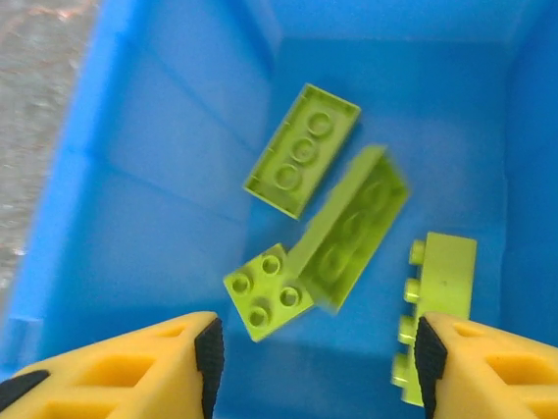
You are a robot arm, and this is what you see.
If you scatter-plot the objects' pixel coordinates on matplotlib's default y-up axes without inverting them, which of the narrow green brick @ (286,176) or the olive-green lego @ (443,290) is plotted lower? The narrow green brick.
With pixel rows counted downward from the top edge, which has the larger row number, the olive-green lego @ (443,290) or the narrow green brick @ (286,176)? The olive-green lego.
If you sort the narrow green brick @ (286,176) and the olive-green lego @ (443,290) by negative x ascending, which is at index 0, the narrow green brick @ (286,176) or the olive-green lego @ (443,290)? The olive-green lego.
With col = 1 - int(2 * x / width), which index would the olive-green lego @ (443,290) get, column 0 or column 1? Column 0.
